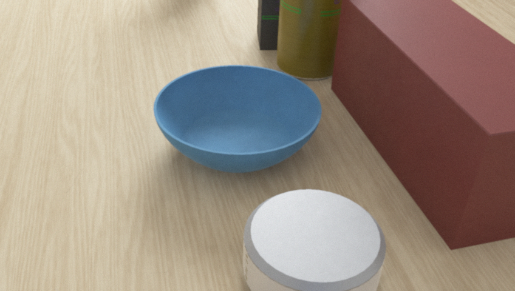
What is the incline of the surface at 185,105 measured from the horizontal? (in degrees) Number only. 52
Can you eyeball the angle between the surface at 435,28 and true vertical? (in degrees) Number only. 90
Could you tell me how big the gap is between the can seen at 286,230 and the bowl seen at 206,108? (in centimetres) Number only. 3.7
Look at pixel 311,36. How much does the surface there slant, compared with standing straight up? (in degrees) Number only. 0
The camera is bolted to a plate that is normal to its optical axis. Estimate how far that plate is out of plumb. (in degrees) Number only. 36
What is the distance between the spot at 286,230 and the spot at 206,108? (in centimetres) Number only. 18.5
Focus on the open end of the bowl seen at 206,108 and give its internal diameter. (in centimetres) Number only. 12.8
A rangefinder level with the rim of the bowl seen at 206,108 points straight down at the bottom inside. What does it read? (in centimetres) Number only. 3.2
